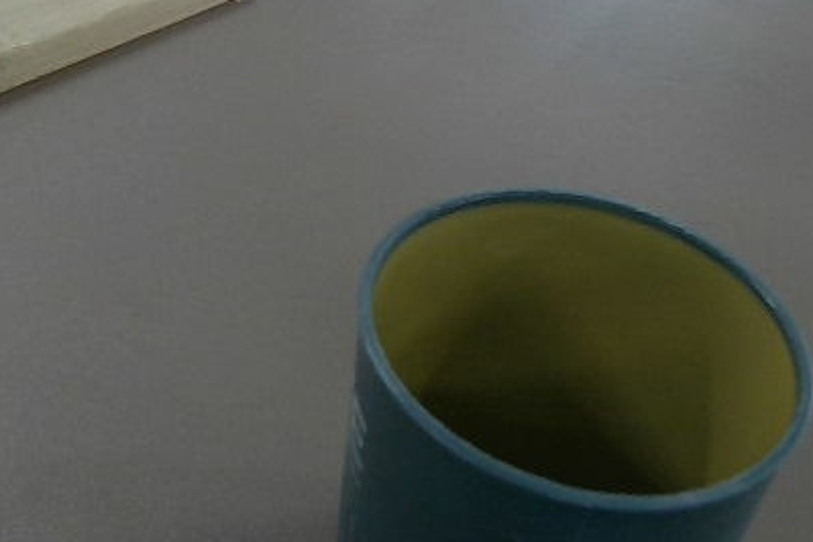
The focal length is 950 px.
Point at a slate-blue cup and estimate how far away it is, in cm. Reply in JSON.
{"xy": [583, 400], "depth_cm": 22.5}
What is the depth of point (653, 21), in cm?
56.9
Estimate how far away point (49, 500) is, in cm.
23.0
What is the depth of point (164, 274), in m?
0.307
